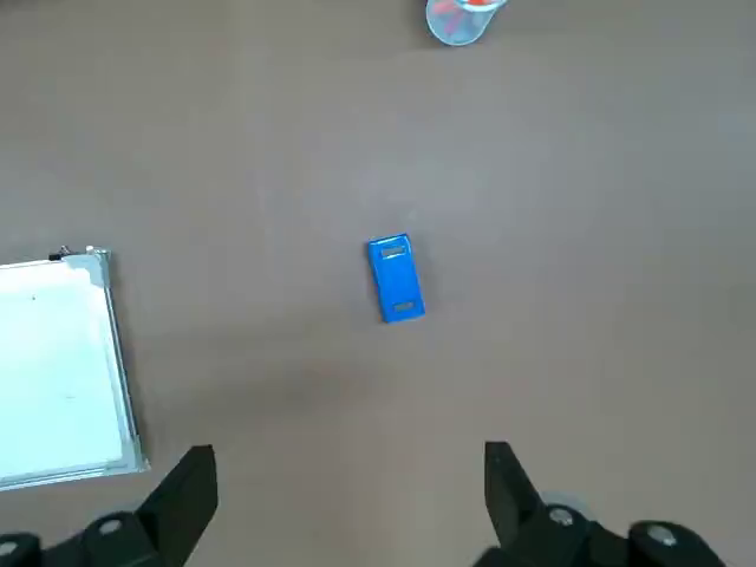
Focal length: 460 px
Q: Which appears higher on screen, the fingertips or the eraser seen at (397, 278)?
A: the eraser seen at (397, 278)
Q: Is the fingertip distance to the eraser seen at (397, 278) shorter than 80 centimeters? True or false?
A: true
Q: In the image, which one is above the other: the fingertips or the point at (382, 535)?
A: the fingertips
